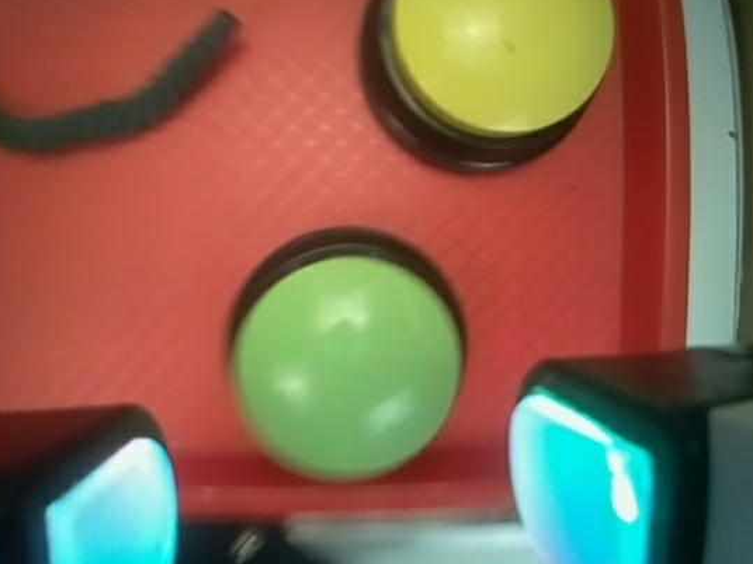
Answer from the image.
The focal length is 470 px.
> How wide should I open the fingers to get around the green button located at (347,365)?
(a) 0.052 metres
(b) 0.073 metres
(b) 0.073 metres
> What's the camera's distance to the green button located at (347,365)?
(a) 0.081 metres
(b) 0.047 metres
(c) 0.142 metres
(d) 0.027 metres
(c) 0.142 metres
